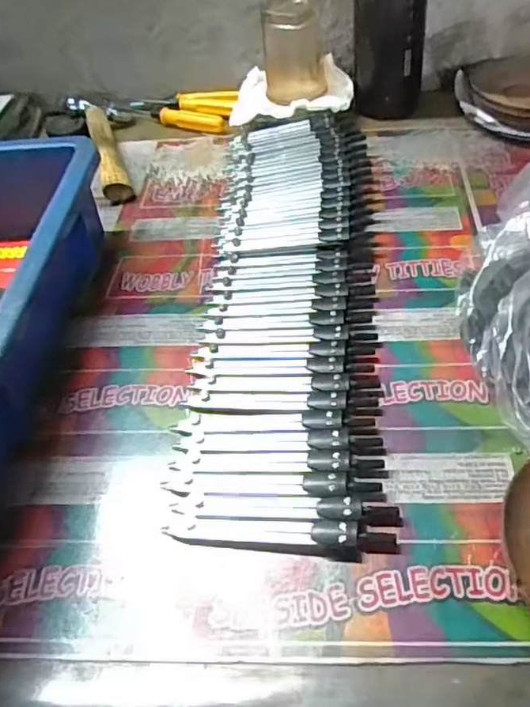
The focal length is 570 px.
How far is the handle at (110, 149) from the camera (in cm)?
52.1
